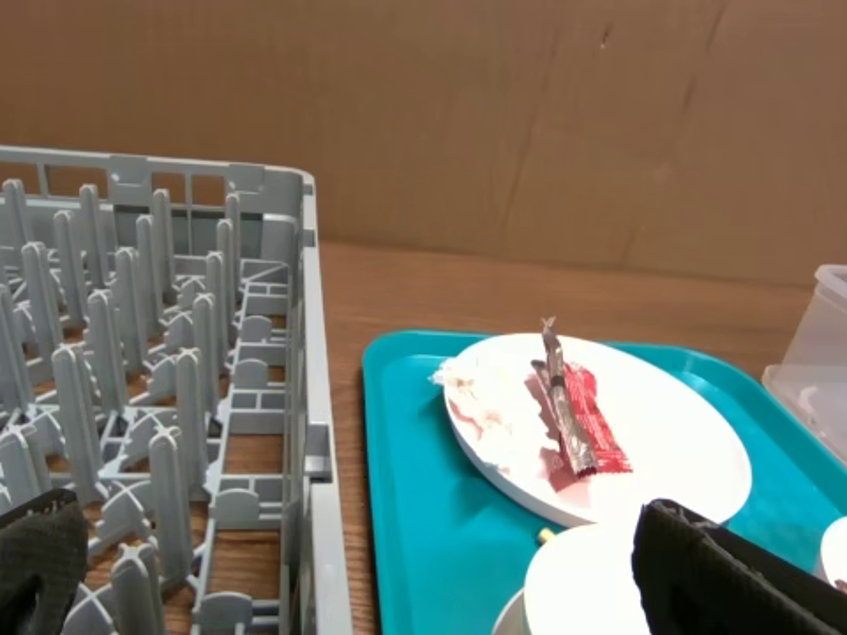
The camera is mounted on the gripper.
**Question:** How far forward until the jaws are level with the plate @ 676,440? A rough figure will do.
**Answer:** about 23 centimeters

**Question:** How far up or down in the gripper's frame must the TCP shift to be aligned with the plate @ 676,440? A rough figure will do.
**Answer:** down by 16 centimeters

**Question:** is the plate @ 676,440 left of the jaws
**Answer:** no

